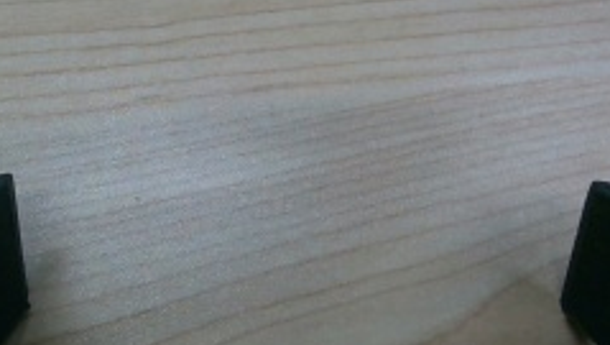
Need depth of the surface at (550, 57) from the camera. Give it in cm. 12.5 cm
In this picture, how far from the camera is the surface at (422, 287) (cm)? 9.9 cm
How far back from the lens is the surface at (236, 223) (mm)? 100 mm
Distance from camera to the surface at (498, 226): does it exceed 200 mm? No
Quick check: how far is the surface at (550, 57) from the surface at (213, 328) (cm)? 9.1 cm
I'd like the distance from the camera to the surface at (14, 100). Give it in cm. 10.6 cm
